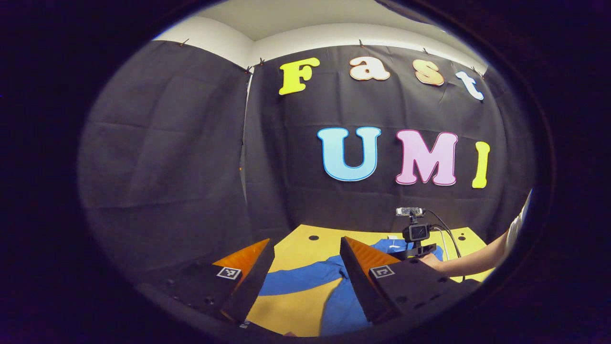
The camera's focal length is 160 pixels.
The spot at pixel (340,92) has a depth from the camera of 0.70 m.
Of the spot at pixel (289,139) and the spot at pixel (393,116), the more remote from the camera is the spot at pixel (289,139).
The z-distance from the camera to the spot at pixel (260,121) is 0.93 m.
